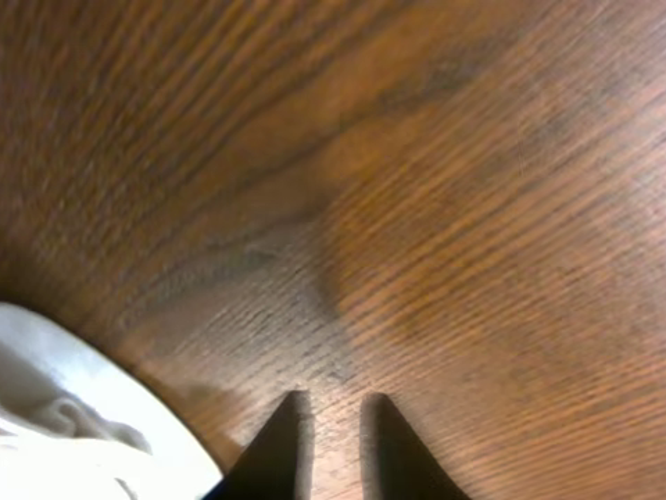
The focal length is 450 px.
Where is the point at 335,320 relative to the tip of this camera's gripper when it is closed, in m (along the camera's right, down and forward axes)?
(0.000, -0.019, 0.007)

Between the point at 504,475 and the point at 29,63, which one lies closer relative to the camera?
the point at 29,63

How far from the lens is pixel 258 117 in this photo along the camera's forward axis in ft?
0.267

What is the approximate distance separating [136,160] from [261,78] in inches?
1.29

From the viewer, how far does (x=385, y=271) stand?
9.3 cm

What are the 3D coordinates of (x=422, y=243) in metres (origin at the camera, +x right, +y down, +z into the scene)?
(0.018, -0.001, 0.088)

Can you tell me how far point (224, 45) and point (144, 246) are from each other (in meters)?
0.049

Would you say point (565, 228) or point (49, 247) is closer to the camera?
point (565, 228)

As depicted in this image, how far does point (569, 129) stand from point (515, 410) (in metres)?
0.066

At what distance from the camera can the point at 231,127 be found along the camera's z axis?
3.29 inches

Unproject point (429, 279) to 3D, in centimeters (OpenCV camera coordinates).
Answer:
(2.0, 0.6, 9.2)

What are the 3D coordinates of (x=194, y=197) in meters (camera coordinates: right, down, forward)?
(-0.028, -0.011, 0.093)

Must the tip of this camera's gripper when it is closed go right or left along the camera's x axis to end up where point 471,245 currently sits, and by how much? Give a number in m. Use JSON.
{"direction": "right", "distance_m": 0.026}

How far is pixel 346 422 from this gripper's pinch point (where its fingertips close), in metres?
0.027

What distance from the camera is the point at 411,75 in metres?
0.073

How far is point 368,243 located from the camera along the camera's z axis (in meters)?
0.090

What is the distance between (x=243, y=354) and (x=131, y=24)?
7.6 centimetres

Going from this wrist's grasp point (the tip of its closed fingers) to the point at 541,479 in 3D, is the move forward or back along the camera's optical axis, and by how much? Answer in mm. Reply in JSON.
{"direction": "forward", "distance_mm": 20}

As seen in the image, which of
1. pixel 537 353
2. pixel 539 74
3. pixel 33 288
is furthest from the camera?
pixel 33 288

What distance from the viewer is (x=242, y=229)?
0.095 metres

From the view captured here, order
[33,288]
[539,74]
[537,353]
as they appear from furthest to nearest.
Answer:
[33,288]
[537,353]
[539,74]

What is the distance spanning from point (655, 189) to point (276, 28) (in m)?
0.068

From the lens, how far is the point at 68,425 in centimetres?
12.3

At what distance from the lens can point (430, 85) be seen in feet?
0.239

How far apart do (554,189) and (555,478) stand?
3.15 inches

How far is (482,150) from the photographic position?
0.077m

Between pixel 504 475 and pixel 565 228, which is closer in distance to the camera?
pixel 565 228
